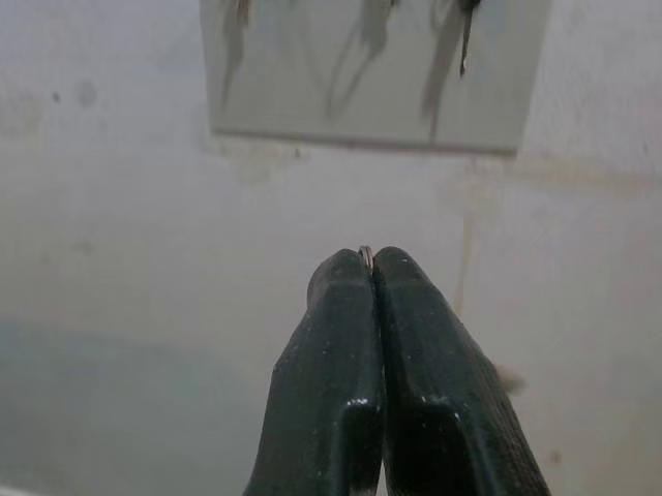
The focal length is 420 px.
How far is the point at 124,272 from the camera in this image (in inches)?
21.72

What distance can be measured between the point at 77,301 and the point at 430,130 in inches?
21.31

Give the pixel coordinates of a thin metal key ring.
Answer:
(365,251)

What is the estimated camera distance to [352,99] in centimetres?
38.3

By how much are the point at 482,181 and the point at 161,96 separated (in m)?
0.34

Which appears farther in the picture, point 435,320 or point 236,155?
point 236,155

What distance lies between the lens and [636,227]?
371 mm

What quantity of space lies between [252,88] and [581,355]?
17.16 inches

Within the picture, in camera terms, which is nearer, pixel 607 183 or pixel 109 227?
pixel 607 183

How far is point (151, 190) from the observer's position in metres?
0.49

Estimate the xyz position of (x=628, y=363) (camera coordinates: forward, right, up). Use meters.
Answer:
(0.426, 0.308, -0.125)

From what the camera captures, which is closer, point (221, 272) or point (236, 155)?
point (236, 155)

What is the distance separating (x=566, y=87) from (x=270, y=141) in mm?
270

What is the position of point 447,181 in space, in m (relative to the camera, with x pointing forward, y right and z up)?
(0.394, 0.111, 0.058)

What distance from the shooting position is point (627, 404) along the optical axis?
445 mm

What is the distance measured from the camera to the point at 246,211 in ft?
1.53

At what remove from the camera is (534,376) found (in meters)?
0.46

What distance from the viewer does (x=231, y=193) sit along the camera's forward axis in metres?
0.46
